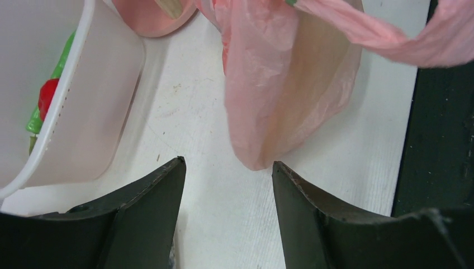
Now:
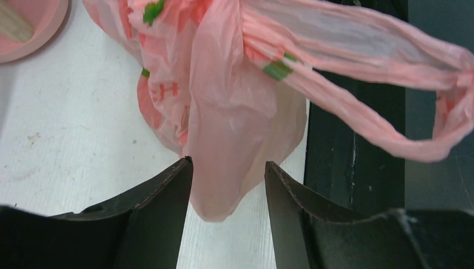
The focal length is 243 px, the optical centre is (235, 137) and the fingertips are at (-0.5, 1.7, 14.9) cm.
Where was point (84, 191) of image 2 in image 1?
[206, 126]
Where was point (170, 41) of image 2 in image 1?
out of view
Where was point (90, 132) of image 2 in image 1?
[214, 83]
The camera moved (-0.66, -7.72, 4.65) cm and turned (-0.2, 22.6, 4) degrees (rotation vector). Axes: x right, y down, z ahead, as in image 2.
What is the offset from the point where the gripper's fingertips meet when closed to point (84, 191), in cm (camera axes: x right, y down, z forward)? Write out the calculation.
Match in image 1: (206, 126)
Lens distortion: small
Without the rotation = (206, 126) rotated by (0.2, -22.6, -4) degrees = (97, 130)
Shift in y = 130 - 191 = -61 px
Pixels from centre = 130 - 137 = -7 px
Depth = (focal length · move down - pixels from centre · move ahead) / shift = (243 · (-7.72) - (-7) · 4.65) / (-61) = (-1875.96 - (-32.55)) / (-61) = -1843.41 / (-61) = 30.2 cm
Right of the camera ≈ -19.1 cm
Down from the camera ≈ 6.8 cm
From the fingertips = (right, down, depth) - fingertips = (-19.1, 6.8, 30.2) - (-0.5, 1.7, 14.9) = (-18.6, 5.1, 15.3) cm
Between the fingers? no
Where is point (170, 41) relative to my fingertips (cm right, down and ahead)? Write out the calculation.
Match in image 1: out of view, so can't triangulate
Depth by eye ≈ 13.5 cm
Right of the camera = (x - centre x) · depth / focal length = (170 - 235) · 13.5 / 243 = -3.6 cm
Down from the camera = (y - centre y) · depth / focal length = (41 - 137) · 13.5 / 243 = -5.3 cm
From the fingertips = (right, down, depth) - fingertips = (-3.6, -5.3, 13.5) - (-0.5, 1.7, 14.9) = (-3.1, -7.0, -1.4) cm
Between the fingers? no
